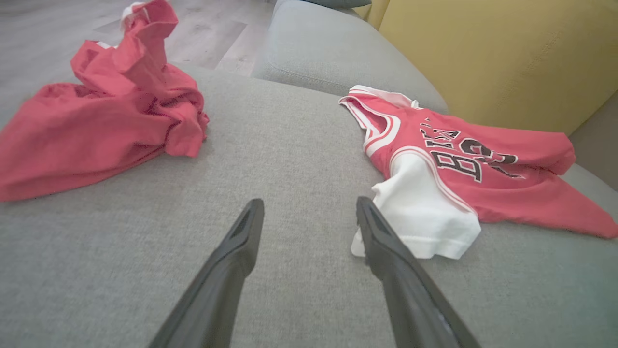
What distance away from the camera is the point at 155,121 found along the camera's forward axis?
17.3cm

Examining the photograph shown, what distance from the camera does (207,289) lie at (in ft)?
0.206

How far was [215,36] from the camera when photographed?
62.49 inches

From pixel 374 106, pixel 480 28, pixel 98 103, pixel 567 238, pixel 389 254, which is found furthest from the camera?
pixel 480 28

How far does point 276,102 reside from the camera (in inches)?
13.05

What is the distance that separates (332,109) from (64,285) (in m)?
0.337

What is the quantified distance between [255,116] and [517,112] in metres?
0.667

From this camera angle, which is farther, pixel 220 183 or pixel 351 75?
pixel 351 75

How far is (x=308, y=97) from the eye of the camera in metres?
0.380

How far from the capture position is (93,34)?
3.887 ft

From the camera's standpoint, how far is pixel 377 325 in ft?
0.527

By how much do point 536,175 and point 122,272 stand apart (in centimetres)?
48.2

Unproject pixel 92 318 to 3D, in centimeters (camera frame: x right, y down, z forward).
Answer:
(-12.3, 7.6, 12.7)

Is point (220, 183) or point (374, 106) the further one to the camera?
point (374, 106)

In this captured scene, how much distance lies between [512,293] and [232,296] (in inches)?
9.79

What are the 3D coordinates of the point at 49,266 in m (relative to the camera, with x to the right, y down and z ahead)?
(-0.161, 0.051, 0.137)

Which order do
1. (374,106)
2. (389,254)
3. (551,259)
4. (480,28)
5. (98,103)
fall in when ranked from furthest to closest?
(480,28), (374,106), (551,259), (98,103), (389,254)

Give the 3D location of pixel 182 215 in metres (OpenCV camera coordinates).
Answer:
(-0.096, 0.024, 0.178)

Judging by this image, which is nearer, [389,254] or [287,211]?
[389,254]

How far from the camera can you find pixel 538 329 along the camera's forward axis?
0.185m

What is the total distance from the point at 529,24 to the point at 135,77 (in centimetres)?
78.2

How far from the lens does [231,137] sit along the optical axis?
25.1 centimetres

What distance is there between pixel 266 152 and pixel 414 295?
207 millimetres
